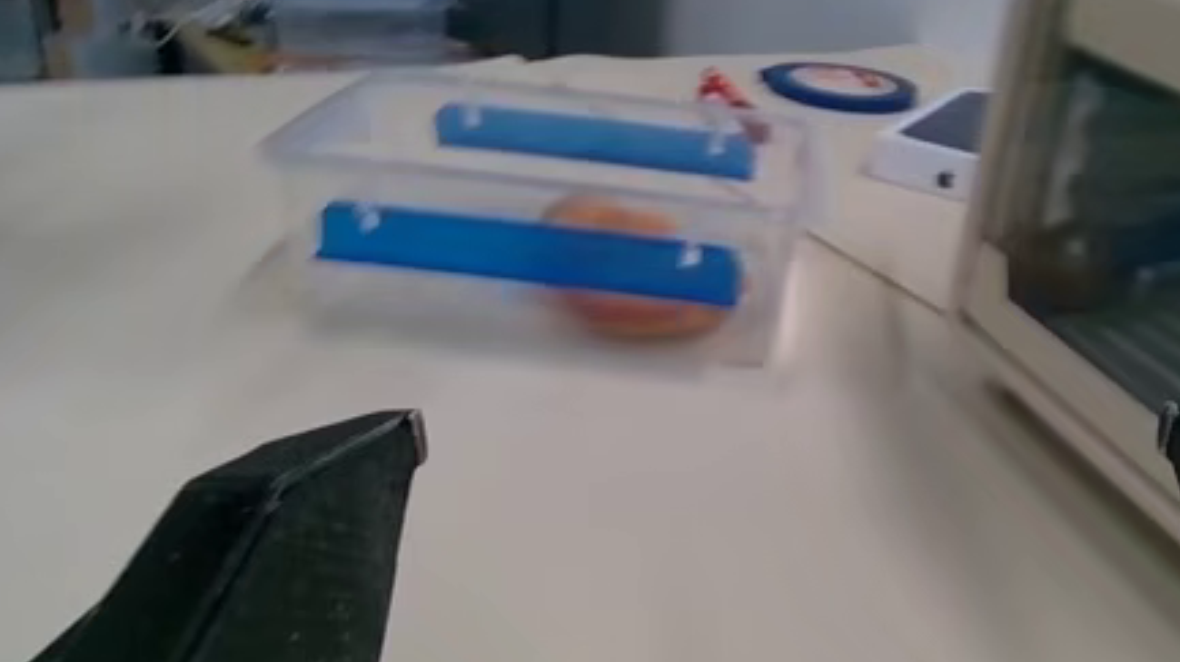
Question: Width of the container please.
Answer: 176 mm

